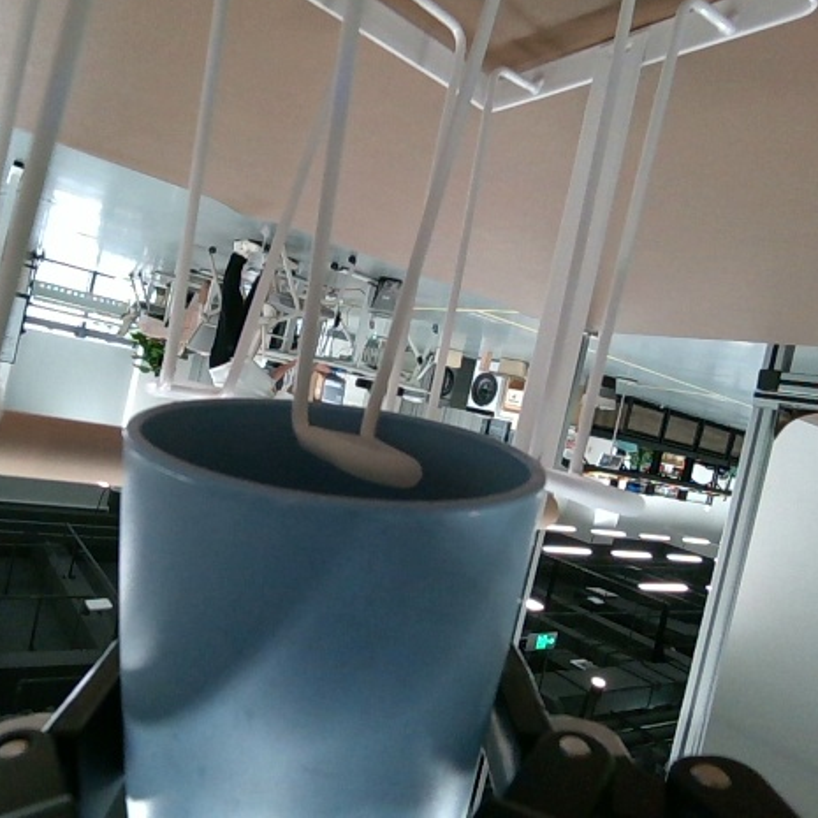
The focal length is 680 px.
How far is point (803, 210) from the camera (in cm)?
35.3
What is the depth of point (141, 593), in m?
0.106
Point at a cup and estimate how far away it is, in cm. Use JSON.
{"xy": [315, 616], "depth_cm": 9.4}
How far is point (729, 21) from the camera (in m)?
0.204
